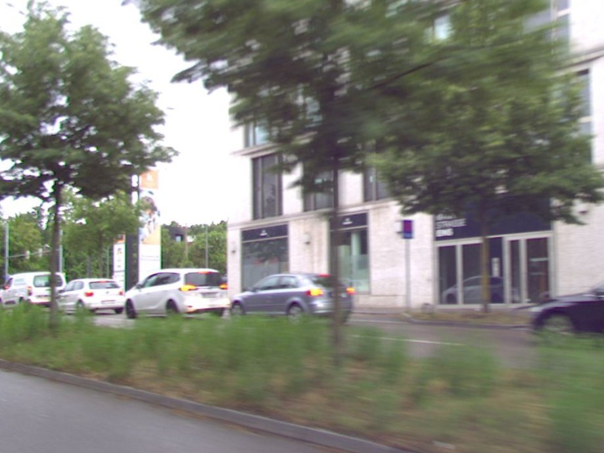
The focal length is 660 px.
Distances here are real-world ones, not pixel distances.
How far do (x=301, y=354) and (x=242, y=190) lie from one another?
29137mm

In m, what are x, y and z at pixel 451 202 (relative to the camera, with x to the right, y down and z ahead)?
(4.32, -0.70, 18.61)

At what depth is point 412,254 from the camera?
89.0 ft

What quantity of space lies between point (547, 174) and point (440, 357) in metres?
11.0

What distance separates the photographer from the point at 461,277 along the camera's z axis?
25.1m

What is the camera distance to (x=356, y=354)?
845 centimetres

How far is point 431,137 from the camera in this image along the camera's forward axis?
8508 millimetres

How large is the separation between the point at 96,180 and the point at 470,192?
8721mm

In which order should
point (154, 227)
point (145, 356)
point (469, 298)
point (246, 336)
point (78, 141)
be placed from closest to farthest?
1. point (246, 336)
2. point (145, 356)
3. point (78, 141)
4. point (469, 298)
5. point (154, 227)

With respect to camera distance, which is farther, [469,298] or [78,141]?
[469,298]

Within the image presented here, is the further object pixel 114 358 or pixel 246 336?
pixel 114 358

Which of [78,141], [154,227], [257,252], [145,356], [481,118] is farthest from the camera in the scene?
[154,227]

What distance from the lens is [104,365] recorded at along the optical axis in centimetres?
1006

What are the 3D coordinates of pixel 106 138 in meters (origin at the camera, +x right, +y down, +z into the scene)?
(-3.94, -1.73, 14.23)

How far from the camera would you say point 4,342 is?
534 inches

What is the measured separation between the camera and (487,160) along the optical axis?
1536cm

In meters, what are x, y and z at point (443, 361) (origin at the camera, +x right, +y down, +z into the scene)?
(1.83, 1.69, 8.23)

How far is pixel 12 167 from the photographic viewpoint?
1375 centimetres

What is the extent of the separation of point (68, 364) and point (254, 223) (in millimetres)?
25015

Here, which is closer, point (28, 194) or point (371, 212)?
point (28, 194)

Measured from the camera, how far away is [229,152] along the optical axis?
37837mm

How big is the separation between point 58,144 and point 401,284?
16512mm

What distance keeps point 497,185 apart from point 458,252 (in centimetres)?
1272
